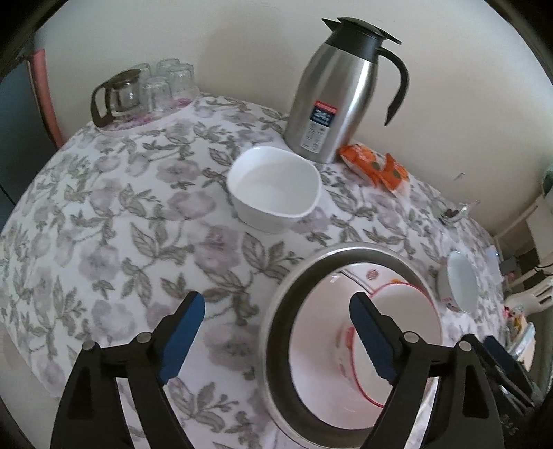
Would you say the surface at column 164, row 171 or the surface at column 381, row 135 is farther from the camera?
surface at column 381, row 135

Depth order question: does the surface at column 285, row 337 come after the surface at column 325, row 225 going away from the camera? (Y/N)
N

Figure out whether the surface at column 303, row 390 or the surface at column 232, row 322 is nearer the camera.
surface at column 303, row 390

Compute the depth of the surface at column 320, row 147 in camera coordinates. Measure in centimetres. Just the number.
34.1

